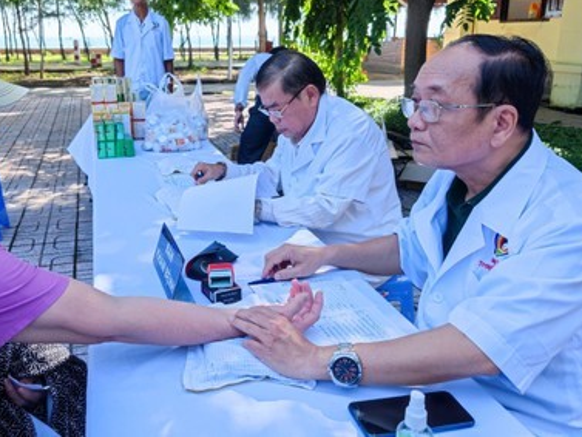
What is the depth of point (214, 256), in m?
1.666
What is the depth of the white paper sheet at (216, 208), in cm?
200.6
